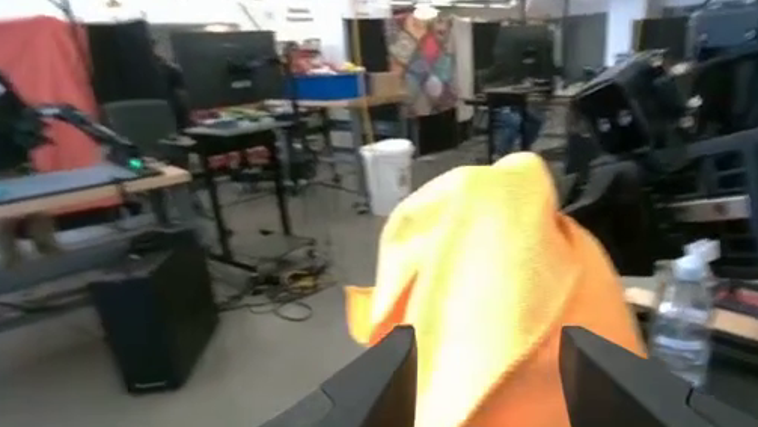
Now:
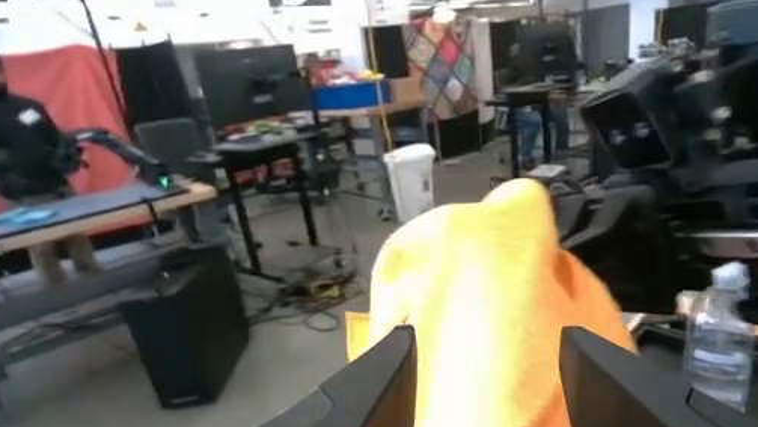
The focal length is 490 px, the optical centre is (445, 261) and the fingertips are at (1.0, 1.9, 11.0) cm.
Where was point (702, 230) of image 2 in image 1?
[679, 200]
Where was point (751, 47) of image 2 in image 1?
[723, 49]
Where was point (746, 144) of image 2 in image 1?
[716, 131]
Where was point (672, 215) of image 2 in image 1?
[653, 188]
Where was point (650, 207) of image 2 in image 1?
[634, 181]
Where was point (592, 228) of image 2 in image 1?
[584, 200]
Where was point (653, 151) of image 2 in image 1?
[634, 138]
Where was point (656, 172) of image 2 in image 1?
[637, 155]
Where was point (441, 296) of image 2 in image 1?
[451, 256]
